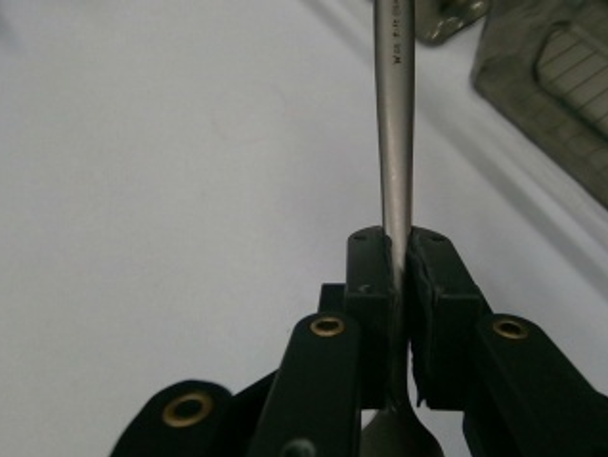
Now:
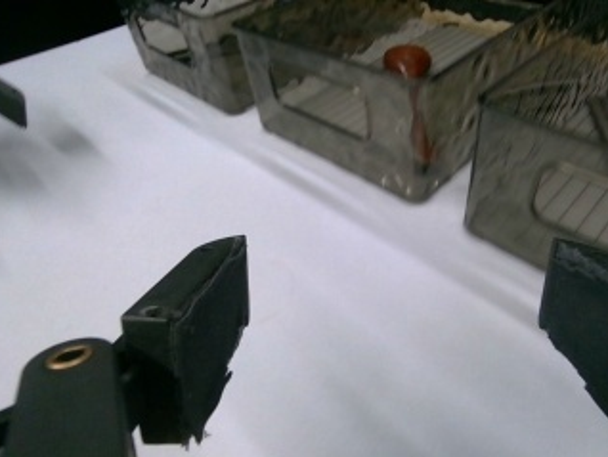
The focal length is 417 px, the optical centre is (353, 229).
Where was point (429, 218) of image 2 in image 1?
[437, 65]
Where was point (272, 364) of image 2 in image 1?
[253, 182]
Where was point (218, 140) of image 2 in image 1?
out of view
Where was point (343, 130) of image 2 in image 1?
out of view
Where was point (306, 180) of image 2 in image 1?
[321, 1]
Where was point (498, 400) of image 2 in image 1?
hidden
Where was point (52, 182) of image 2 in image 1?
out of view
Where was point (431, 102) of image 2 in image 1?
out of view
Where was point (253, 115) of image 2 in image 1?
out of view
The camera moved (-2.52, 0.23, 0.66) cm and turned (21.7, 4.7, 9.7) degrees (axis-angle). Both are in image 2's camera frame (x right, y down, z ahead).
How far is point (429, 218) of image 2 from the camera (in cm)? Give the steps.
Same point in image 1: (437, 65)
Lens distortion: small
Without the rotation = (437, 65) rotated by (-21.7, -4.7, -9.7) degrees = (383, 223)
Shift in x = 383 - 429 = -46 px
Pixels from centre = 383 - 353 = 30 px
Depth = (focal length * move right - pixels from centre * move ahead) / shift = (417 * (-2.52) - 30 * 0.66) / (-46) = (-1050.84 - 19.8) / (-46) = -1070.64 / (-46) = 23.3 cm
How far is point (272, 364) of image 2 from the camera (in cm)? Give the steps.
Same point in image 1: (253, 182)
Lens distortion: small
Without the rotation = (253, 182) rotated by (-21.7, -4.7, -9.7) degrees = (218, 365)
Shift in x = 218 - 272 = -54 px
Pixels from centre = 218 - 353 = -135 px
Depth = (focal length * move right - pixels from centre * move ahead) / shift = (417 * (-2.52) - (-135) * 0.66) / (-54) = (-1050.84 - (-89.1)) / (-54) = -961.74 / (-54) = 17.8 cm
